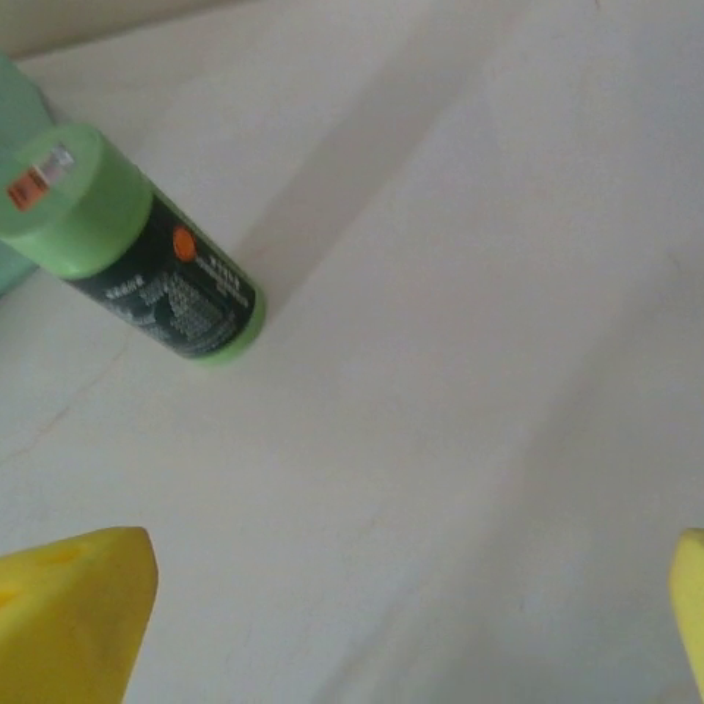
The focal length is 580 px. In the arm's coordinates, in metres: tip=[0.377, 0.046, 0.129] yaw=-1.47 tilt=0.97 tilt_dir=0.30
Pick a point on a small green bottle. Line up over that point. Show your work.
Small green bottle: pixel (128, 250)
Where the gripper would land: (508, 604)
Gap right in the picture ≈ -0.115 m
Gap up in the picture ≈ 0.110 m
Picture right, in the arm's axes = (cos(yaw), sin(yaw)) = (cos(-1.47), sin(-1.47)) = (0.101, -0.995)
Picture up, in the arm's axes = (-sin(yaw), cos(yaw)) = (0.995, 0.101)
Move = gap right × picture right + gap up × picture up = -0.115 × (0.101, -0.995) + 0.110 × (0.995, 0.101) = (0.098, 0.126) m
New position = tip + move = (0.377, 0.046) + (0.098, 0.126) = (0.475, 0.172) m
Length of the move = √(0.098² + 0.126²) = 0.160 m
Already lined up (within 0.02 m)? 0.160 ≥ 0.02, so no
